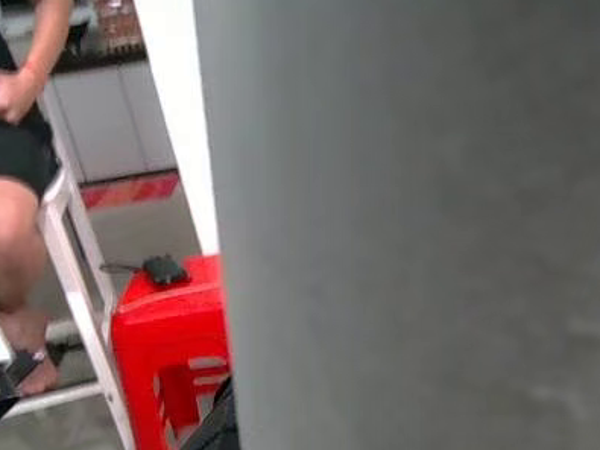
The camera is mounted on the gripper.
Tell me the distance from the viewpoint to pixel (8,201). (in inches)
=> About 39.4 inches.
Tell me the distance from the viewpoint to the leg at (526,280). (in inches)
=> About 1.7 inches.
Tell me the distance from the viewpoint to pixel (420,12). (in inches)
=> About 1.6 inches.
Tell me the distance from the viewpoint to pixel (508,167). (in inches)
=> About 1.6 inches.
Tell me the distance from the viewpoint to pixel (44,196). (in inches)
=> About 41.9 inches.
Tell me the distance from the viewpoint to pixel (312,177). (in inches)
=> About 1.8 inches.
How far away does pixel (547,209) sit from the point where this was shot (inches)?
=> About 1.6 inches.
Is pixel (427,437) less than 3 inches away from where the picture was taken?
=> Yes.
